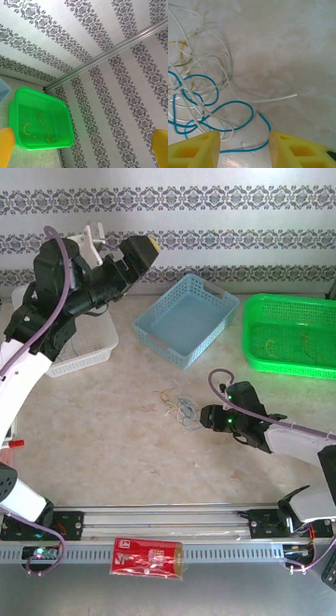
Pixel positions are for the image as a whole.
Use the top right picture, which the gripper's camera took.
Along the viewing direction, how far away is pixel <180, 58>? Tell me briefly.
=> 7.2 in or so.
By what amount is pixel <209, 34> deeper than pixel <246, 75>? Tell me briefly.
=> Looks like 1.2 in.
How far into the scene is pixel <291, 51>, counting from the camera? Tell me briefly.
=> 4.8 in.
